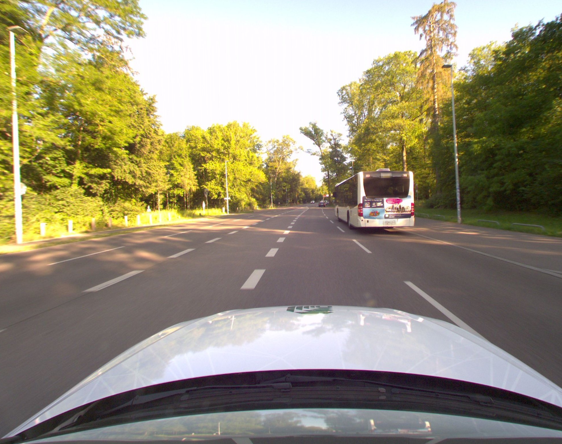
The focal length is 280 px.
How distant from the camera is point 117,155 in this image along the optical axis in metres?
21.0

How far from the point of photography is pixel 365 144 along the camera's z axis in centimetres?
5021

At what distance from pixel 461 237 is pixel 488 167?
1429 centimetres

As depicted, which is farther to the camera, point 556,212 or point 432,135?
point 432,135

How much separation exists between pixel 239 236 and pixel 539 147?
1836cm

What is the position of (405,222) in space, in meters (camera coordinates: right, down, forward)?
(5.24, 0.02, 11.23)

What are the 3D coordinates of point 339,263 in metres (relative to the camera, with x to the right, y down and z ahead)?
(1.47, 1.01, 6.84)

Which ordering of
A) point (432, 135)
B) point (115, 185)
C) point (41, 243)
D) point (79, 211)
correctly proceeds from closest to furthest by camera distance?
point (41, 243) → point (79, 211) → point (432, 135) → point (115, 185)

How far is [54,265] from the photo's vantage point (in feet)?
25.9

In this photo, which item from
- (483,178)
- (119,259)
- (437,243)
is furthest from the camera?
(483,178)

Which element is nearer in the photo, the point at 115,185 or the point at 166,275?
the point at 166,275

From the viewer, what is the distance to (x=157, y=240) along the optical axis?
12.4 m

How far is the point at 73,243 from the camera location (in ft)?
40.7

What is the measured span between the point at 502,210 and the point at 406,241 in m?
15.7

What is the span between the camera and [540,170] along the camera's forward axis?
1478 cm

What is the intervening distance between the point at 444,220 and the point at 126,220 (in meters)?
24.0

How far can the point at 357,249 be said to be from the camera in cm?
880

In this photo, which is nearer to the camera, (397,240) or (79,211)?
(397,240)

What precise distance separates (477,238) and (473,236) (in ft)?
2.28

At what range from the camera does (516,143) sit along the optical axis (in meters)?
17.3

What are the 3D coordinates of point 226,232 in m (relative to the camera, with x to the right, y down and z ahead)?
(-2.73, 0.51, 14.78)

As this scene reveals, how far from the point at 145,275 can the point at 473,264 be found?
7351 millimetres

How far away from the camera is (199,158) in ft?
182
